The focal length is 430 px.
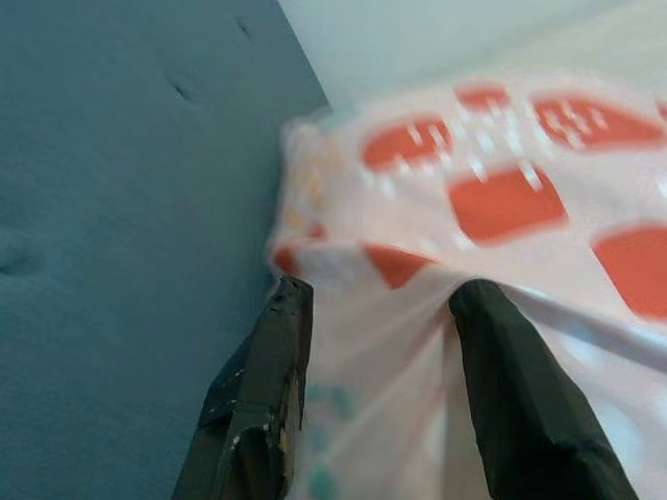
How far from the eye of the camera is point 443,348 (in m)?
0.102

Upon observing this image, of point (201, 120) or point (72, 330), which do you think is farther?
point (201, 120)

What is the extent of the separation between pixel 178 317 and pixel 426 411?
0.569ft

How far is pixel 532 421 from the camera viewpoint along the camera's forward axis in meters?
0.065

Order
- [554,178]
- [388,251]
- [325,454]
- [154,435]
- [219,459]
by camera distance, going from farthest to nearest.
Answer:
[154,435]
[554,178]
[388,251]
[325,454]
[219,459]

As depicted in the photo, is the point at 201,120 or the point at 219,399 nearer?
the point at 219,399

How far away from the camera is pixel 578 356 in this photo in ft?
0.339

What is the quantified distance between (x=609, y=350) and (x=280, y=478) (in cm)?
8.3

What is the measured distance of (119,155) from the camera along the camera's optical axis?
240 millimetres

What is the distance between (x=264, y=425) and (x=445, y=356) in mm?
53

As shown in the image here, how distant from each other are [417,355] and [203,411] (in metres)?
0.055

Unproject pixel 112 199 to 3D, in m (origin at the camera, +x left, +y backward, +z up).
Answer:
(0.119, -0.225, 0.026)

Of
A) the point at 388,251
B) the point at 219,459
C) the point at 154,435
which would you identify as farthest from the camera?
the point at 154,435

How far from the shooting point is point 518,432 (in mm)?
69

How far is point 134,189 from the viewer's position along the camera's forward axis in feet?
0.790

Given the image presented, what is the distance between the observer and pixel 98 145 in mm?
230

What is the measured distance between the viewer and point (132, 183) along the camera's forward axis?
241 mm

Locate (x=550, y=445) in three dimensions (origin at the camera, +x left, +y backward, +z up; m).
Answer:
(-0.031, -0.062, -0.029)

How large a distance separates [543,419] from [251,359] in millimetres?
48

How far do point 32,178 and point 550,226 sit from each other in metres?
0.215

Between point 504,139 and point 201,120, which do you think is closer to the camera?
point 504,139

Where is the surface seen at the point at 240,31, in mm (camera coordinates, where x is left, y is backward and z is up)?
(104, -458, 236)

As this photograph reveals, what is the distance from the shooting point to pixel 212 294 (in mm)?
264
